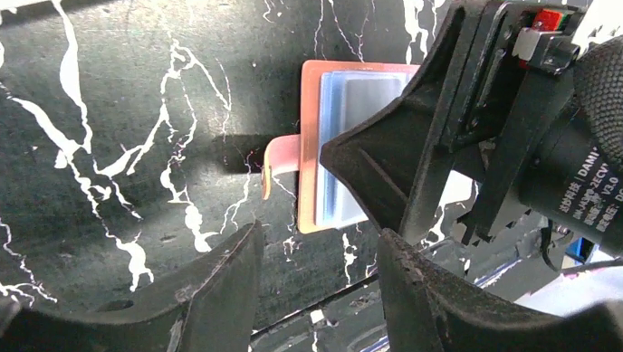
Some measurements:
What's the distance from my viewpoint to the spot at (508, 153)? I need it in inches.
6
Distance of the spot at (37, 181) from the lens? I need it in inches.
7
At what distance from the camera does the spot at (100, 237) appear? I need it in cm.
19
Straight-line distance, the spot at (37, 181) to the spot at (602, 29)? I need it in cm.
23
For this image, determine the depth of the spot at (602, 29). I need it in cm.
14
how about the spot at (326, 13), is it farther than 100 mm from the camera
yes
